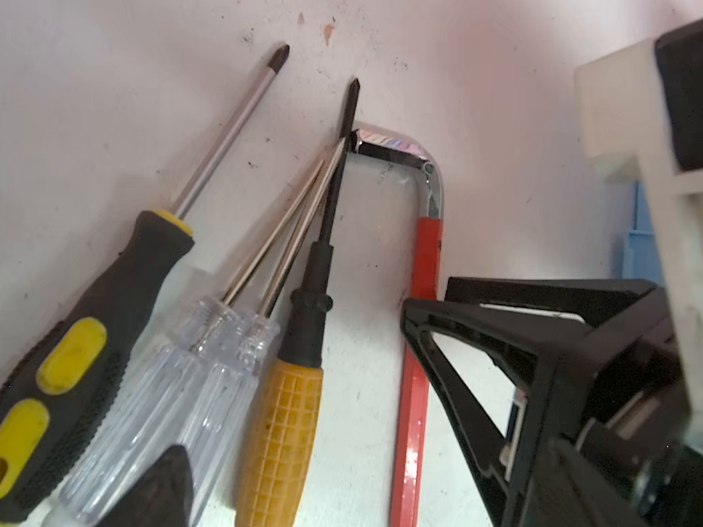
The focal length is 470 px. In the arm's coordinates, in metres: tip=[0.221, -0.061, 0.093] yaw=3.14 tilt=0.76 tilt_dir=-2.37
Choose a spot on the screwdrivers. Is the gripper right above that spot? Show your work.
Screwdrivers: pixel (280, 434)
Where the gripper would land: (235, 380)
Error right in the picture ≈ 0.014 m
Error up in the picture ≈ -0.018 m
Picture right, in the arm's axes = (cos(yaw), sin(yaw)) = (cos(3.14), sin(3.14)) = (-1.000, 0.002)
Picture up, in the arm's axes = (-sin(yaw), cos(yaw)) = (-0.002, -1.000)
Move = error right * picture right + error up * picture up = 0.014 * (-1.000, 0.002) + (-0.018) * (-0.002, -1.000) = (-0.014, 0.018) m
New position = tip + move = (0.221, -0.061) + (-0.014, 0.018) = (0.207, -0.043) m
Length of the move = sqrt((-0.014)^2 + 0.018^2) = 0.023 m
Lined up (within 0.02 m)? 0.023 >= 0.02, so no
